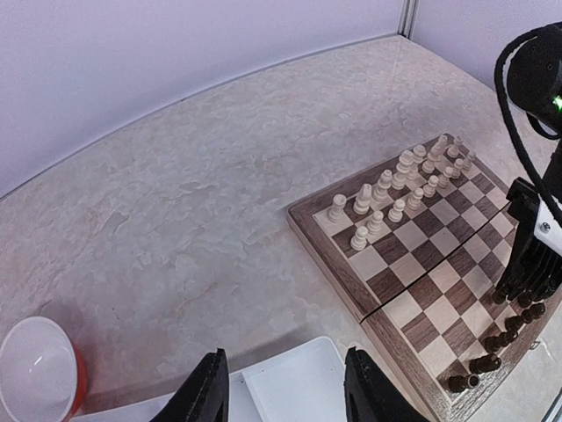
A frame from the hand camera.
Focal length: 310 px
Along the approach direction, how far must the gripper still advance to reach the square wooden chessboard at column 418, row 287? Answer in a sentence. The gripper's remaining advance to be level with the square wooden chessboard is 15.7 cm.
Lateral offset, tool tip to the square wooden chessboard? Answer in a sentence. Laterally, the square wooden chessboard lies away from the gripper tips by 13.5 cm right.
